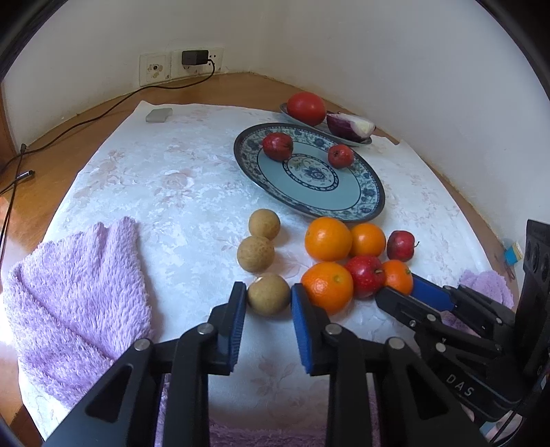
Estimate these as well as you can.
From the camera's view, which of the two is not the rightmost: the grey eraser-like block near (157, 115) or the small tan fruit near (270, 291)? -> the grey eraser-like block
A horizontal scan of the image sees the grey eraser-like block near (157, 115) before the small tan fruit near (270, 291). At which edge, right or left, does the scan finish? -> right
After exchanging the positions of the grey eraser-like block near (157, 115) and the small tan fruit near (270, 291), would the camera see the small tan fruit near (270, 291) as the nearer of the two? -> no
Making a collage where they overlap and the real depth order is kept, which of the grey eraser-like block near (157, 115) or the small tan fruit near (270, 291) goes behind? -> the grey eraser-like block
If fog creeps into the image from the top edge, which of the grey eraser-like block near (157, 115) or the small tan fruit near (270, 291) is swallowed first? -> the grey eraser-like block
